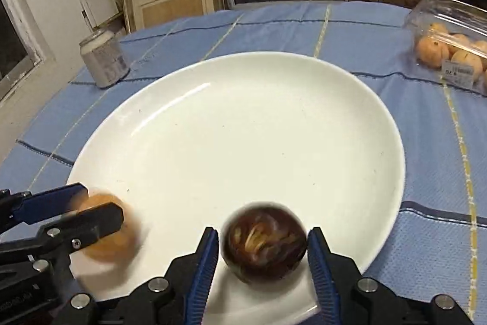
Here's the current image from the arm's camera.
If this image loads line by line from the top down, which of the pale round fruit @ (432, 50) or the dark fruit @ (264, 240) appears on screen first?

The pale round fruit

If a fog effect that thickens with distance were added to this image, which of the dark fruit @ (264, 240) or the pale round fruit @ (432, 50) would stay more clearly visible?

The dark fruit

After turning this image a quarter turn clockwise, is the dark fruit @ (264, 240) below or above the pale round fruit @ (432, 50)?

Above

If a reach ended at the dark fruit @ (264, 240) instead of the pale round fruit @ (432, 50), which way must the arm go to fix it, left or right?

Right

